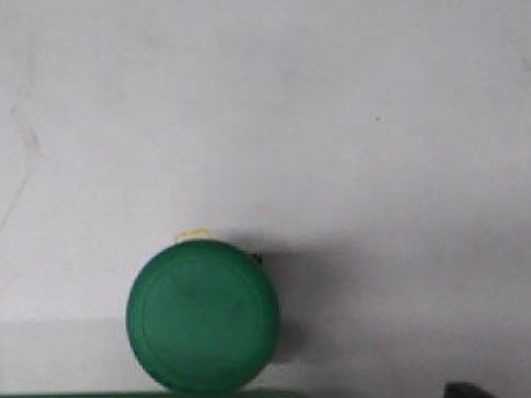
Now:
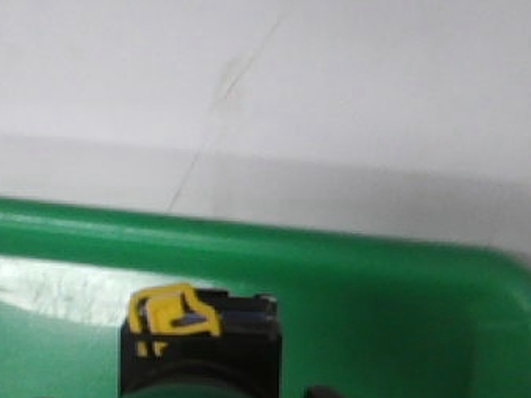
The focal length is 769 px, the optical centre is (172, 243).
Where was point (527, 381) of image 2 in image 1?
out of view
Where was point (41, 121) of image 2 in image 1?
out of view
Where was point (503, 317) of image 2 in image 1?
out of view
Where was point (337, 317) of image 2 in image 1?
out of view
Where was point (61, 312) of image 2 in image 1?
out of view
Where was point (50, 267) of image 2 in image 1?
out of view
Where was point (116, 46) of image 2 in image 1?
out of view
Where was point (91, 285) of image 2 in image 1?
out of view
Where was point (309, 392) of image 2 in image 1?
on the gripper
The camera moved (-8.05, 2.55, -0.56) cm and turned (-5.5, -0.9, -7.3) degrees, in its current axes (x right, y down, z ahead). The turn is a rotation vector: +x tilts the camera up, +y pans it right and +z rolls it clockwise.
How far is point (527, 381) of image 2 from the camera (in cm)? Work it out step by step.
Same point in image 1: out of view, so can't triangulate
Estimated depth: about 25.0 cm
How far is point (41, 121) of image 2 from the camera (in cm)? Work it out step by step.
Same point in image 1: out of view, so can't triangulate
Estimated depth: about 28.5 cm
